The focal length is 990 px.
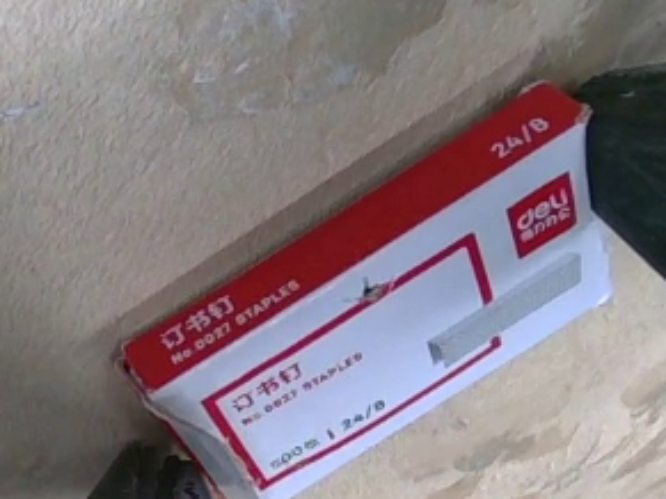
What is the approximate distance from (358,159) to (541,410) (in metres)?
0.088

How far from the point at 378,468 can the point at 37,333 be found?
0.266ft

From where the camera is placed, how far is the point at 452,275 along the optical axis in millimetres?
139

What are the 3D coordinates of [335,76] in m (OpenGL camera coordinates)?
(0.000, 0.021, -0.124)

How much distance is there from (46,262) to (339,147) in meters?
0.041

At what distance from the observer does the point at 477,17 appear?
0.429 feet

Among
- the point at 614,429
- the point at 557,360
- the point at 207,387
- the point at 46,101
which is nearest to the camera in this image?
the point at 46,101

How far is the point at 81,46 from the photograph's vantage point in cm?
10.3

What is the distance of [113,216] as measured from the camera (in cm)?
11.8

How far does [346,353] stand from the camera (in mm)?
137

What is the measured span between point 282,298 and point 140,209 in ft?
0.074

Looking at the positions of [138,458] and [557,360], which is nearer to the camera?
[138,458]

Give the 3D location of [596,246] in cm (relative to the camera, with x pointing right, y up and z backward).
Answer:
(3.8, 0.0, -15.1)

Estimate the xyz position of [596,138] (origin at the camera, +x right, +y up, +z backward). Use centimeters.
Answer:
(3.4, 1.4, -13.6)

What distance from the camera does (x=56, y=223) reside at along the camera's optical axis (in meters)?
0.114

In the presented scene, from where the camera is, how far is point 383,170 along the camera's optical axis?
0.138m

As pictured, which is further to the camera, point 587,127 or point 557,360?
point 557,360

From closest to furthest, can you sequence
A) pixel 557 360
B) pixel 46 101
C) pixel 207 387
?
pixel 46 101 < pixel 207 387 < pixel 557 360

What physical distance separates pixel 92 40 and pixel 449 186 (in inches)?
2.07

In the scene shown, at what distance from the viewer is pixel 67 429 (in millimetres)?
134

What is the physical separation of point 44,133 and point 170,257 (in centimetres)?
2.6

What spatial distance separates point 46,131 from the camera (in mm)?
106
